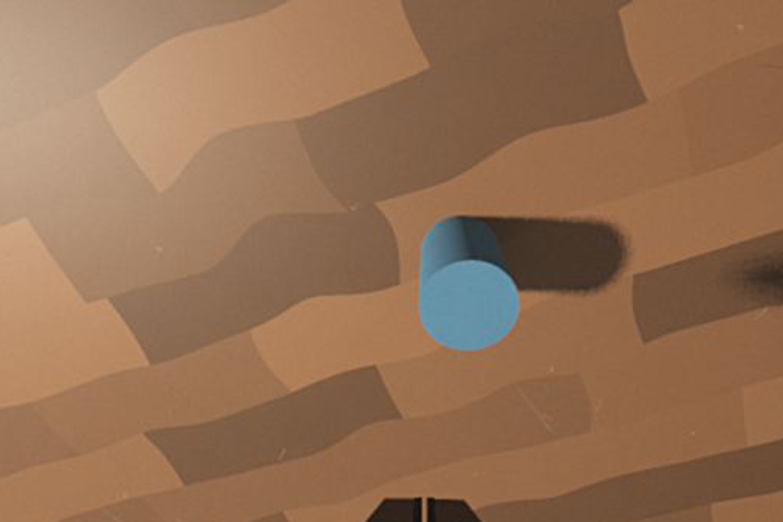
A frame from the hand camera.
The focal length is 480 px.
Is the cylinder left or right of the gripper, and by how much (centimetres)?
1.5 centimetres right
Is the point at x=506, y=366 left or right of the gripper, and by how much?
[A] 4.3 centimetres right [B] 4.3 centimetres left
A
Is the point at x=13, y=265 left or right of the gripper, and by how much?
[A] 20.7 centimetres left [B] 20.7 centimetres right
A
